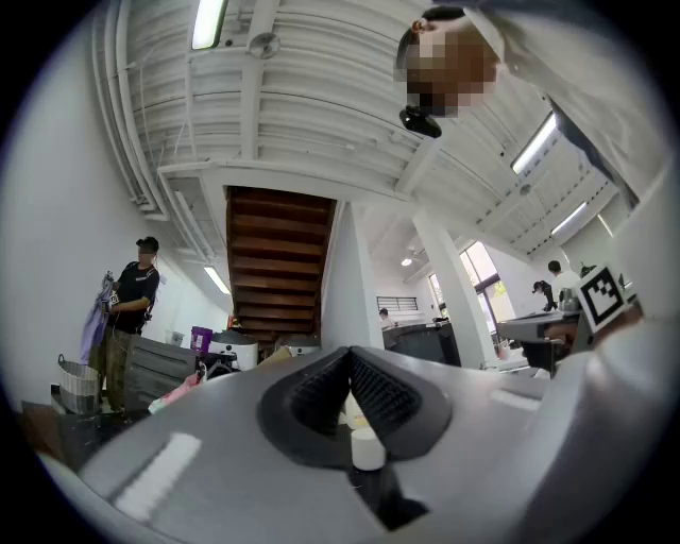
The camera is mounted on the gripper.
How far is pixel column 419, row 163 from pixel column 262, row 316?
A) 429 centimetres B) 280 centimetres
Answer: B)
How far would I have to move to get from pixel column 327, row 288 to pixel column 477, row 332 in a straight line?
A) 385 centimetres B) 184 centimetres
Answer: B)
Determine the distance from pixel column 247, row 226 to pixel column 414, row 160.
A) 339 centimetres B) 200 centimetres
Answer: B)
